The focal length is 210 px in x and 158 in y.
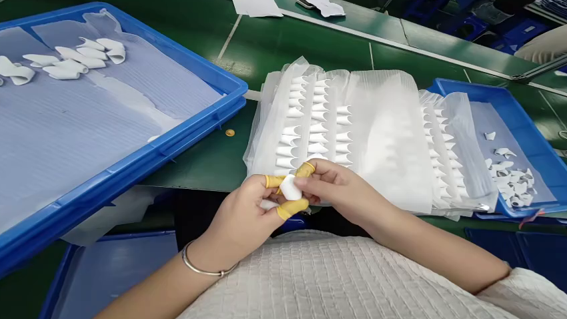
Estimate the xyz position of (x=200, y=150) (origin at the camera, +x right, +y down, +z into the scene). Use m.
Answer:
(-0.176, -0.028, 0.461)

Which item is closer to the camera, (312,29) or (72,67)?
(72,67)

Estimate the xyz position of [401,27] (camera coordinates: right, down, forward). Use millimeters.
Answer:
(559, -829, 837)

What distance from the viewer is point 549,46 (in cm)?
114.1

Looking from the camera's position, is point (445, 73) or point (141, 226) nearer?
point (445, 73)

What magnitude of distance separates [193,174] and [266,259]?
0.847 ft

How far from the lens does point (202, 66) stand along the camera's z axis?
37.9cm

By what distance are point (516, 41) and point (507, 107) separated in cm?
318.2

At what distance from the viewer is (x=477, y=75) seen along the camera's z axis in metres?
0.88

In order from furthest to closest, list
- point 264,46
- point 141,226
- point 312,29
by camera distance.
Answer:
point 141,226 → point 312,29 → point 264,46

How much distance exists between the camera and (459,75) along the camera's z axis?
0.83 m

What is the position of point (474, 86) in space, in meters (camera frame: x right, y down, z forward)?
(0.705, -0.353, 0.671)

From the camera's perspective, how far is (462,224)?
4.702ft

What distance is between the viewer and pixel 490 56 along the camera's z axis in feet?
3.56

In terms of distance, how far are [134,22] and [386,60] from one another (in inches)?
31.53

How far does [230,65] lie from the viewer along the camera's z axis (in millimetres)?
554

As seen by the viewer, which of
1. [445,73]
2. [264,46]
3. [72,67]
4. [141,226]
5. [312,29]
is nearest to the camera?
[72,67]

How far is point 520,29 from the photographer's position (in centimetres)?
216.9

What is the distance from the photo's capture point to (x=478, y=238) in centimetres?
147.9

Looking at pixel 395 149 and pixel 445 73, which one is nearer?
pixel 395 149

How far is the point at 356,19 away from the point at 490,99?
0.71 meters

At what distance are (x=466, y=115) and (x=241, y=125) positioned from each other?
0.57 metres

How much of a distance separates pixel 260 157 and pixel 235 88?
6.87 inches
